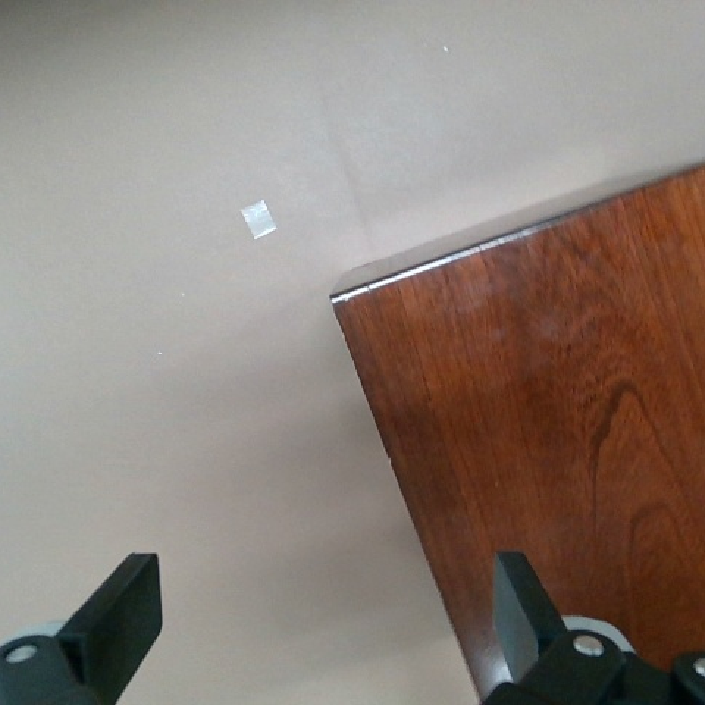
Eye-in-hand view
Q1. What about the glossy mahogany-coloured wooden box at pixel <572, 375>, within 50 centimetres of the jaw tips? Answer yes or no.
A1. Yes.

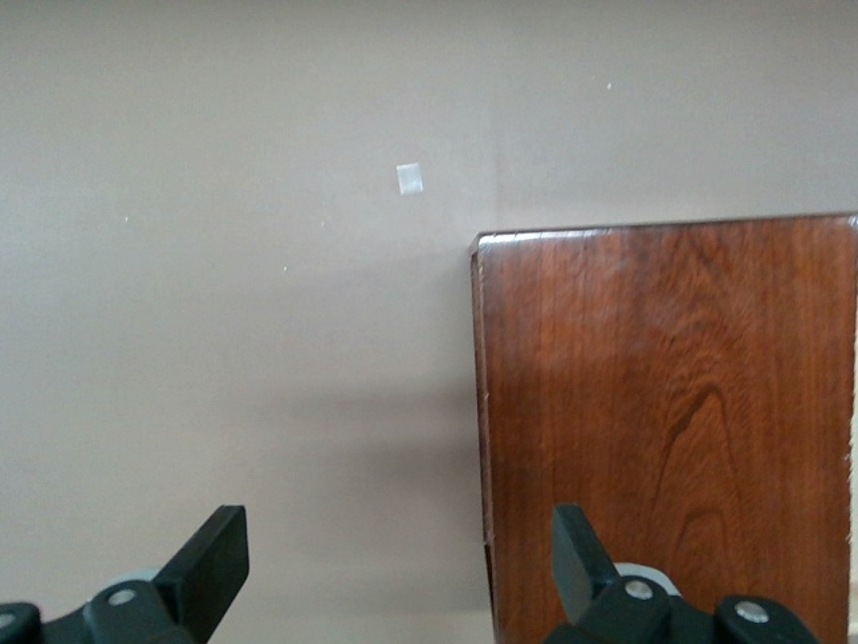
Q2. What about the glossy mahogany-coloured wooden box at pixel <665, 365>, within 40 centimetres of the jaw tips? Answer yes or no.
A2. Yes.

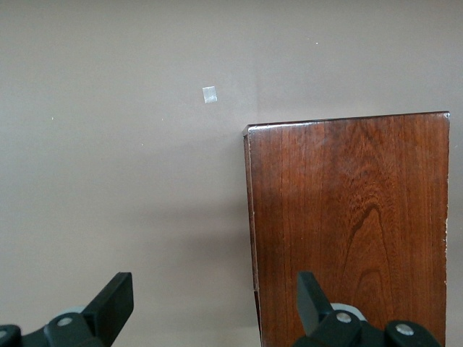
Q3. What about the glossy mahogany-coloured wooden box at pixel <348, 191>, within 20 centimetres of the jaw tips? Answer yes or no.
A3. No.

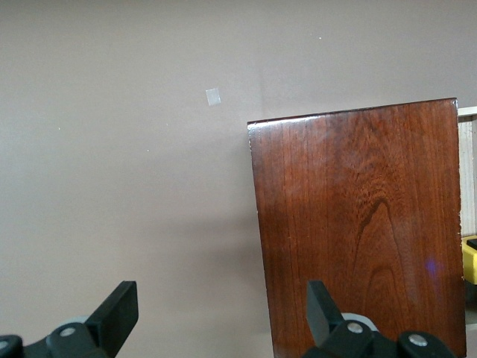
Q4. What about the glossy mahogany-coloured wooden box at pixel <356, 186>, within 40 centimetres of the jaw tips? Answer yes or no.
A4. Yes.

